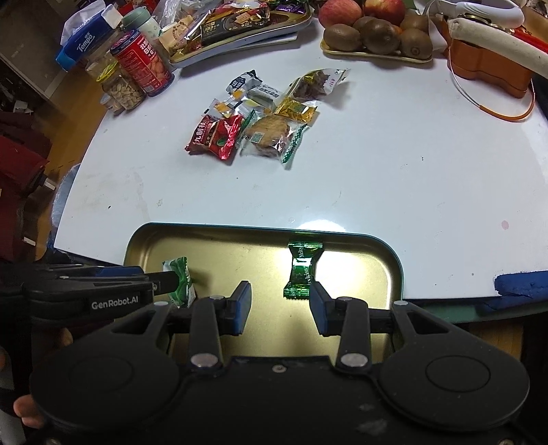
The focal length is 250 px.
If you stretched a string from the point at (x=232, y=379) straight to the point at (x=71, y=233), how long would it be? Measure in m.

0.555 m or so.

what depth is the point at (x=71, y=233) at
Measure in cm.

Looks like 40.2 cm.

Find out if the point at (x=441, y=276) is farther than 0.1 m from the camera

Yes

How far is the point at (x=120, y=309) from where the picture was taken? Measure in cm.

Depth: 12.3 cm.

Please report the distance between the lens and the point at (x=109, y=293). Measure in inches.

Estimated at 4.6 in.

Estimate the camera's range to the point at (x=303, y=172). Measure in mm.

It's 289 mm away.

